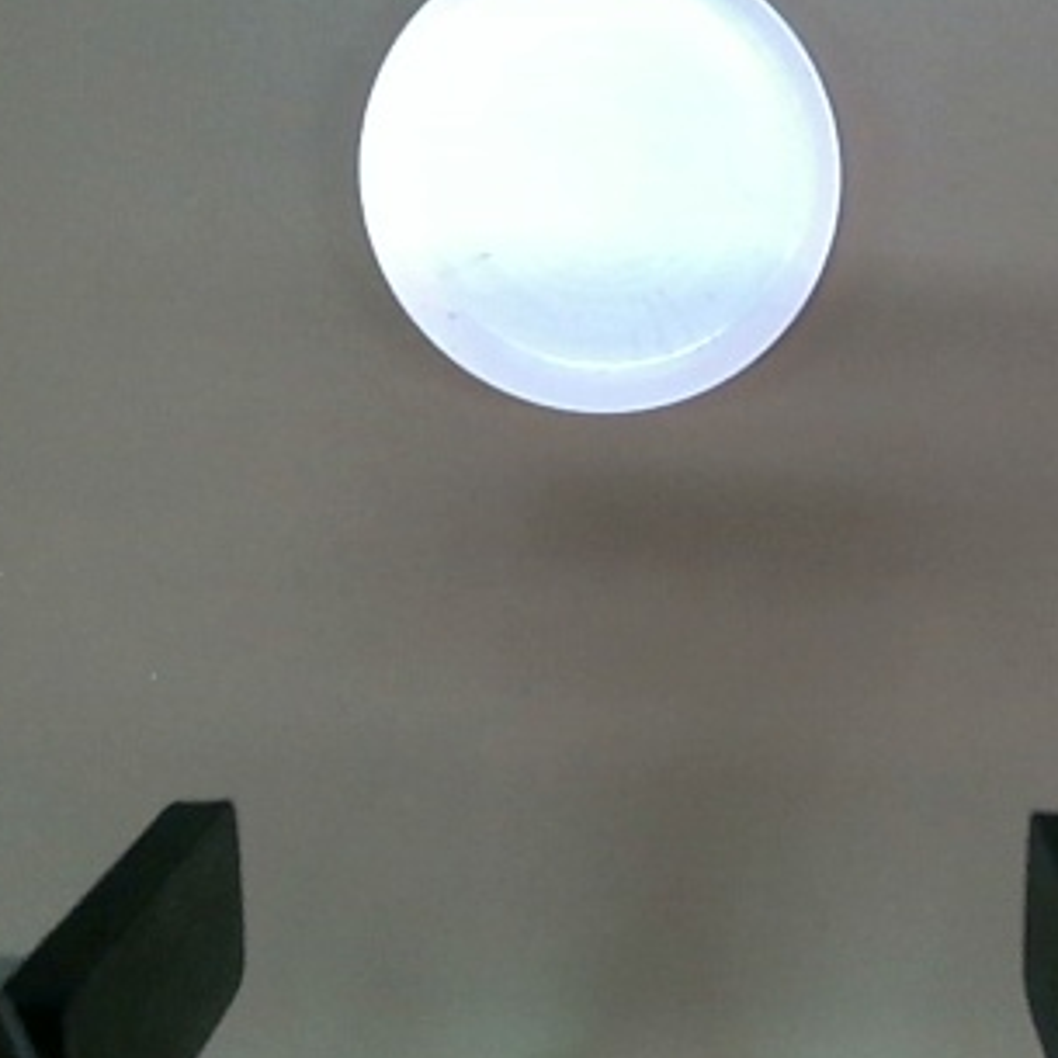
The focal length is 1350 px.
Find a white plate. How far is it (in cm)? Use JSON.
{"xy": [598, 161], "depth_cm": 52.7}
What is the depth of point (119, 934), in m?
0.120
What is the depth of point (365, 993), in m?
0.625
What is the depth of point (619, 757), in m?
0.595
